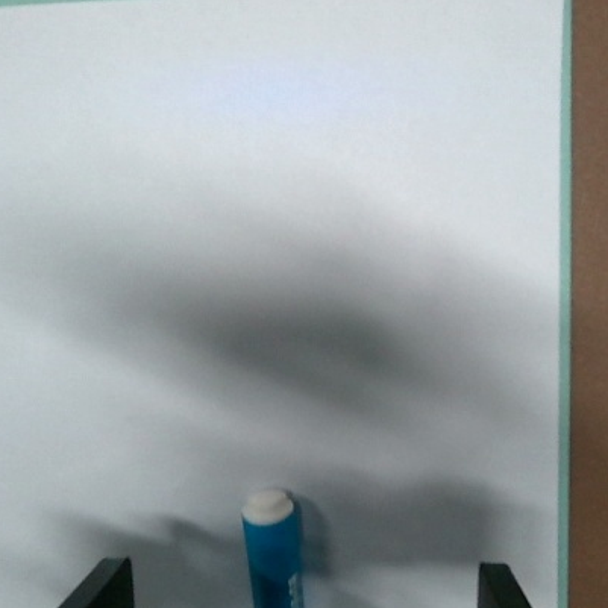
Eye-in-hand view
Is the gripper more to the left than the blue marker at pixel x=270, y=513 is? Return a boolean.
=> false
